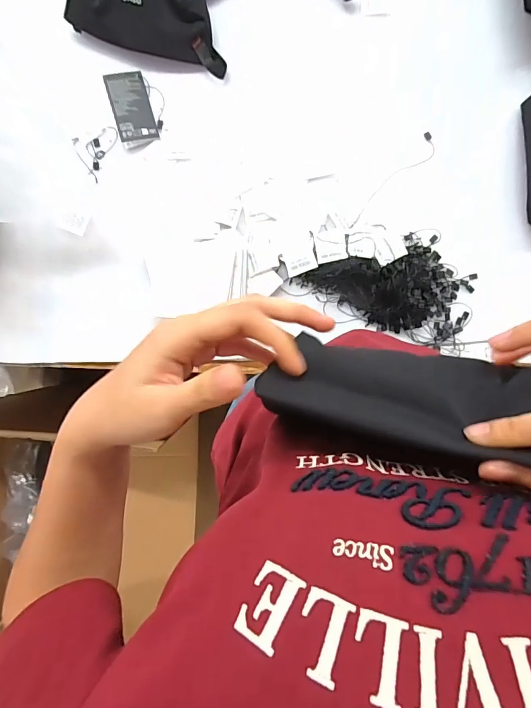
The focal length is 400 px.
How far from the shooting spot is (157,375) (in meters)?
0.216

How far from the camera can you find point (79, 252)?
0.569 meters

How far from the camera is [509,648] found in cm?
14.2

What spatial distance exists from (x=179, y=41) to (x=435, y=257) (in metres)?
0.436

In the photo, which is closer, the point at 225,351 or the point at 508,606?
the point at 508,606

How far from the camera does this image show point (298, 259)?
0.519 metres

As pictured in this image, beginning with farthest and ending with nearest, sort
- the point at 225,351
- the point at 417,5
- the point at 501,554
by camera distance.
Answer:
the point at 417,5 > the point at 225,351 > the point at 501,554

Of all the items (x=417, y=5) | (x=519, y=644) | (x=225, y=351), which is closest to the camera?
(x=519, y=644)

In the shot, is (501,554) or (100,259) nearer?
(501,554)

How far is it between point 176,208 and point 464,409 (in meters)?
0.469

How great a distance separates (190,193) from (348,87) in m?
0.253

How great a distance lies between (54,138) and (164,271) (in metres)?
0.217

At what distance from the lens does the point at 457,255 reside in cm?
50.2

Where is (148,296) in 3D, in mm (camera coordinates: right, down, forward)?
(-160, -80, 557)

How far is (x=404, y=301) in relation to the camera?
0.500 m

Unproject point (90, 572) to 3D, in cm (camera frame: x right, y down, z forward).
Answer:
(-12.0, 15.1, 28.3)

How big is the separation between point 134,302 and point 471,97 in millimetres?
520

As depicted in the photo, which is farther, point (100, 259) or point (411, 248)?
point (100, 259)

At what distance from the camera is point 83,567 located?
0.913 feet

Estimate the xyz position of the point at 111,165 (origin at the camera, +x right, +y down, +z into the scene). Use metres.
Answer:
(-0.210, -0.259, 0.558)

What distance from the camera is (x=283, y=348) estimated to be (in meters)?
0.213

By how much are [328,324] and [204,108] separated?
0.451m

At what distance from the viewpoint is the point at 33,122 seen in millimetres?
507
